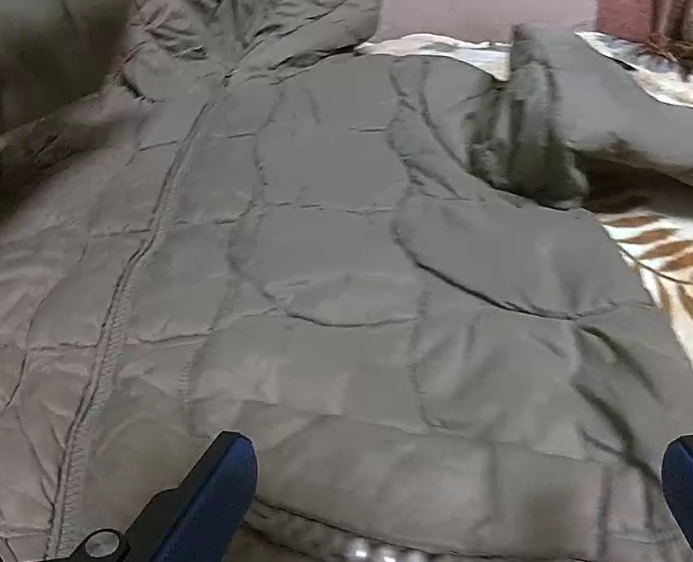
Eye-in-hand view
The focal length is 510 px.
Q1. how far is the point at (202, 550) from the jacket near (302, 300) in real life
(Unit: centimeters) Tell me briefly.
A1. Just about 15.6 centimetres.

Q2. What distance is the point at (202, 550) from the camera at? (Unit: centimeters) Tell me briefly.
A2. Estimated at 8.2 centimetres.

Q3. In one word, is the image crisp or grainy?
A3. grainy

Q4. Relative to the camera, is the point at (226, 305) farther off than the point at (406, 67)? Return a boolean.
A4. false

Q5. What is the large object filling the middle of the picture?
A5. a quilted jacket

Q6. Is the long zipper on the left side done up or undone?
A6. done up

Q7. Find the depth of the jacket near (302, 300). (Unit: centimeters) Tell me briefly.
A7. Roughly 23.4 centimetres.

